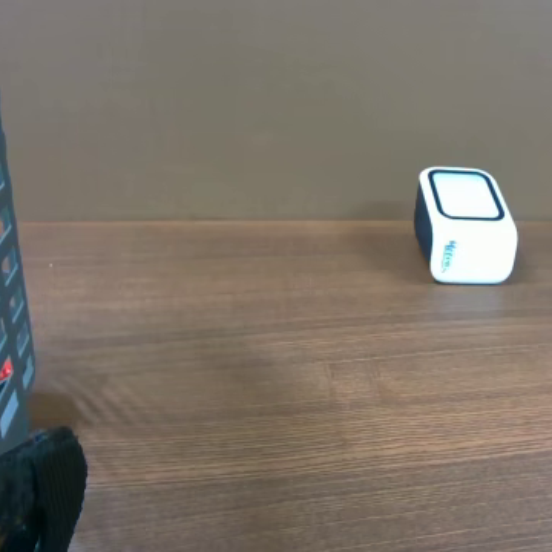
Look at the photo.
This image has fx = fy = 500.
Which direction and how far sideways to align the fingertips with the scanner (centimeters)? No need to be exact.
Right by 12 centimetres.
How far away does the scanner sit from the point where this was shot (centimeters)? No need to be exact.
Around 50 centimetres.
